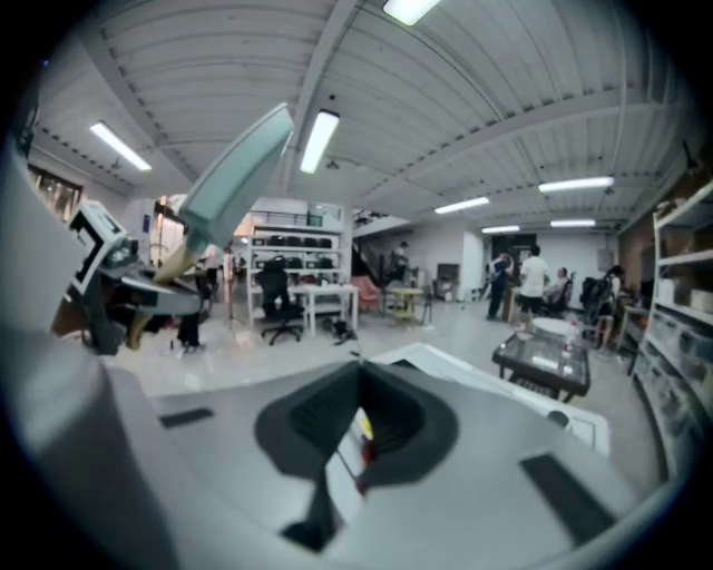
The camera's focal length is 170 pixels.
Pick the nearer of the pan at [237, 169] and pixel [279, 327].
pan at [237, 169]
Pick the nearer of pixel [456, 355] and pixel [435, 263].
pixel [456, 355]
Pick the nearer of pixel [373, 163] and pixel [335, 355].
pixel [335, 355]
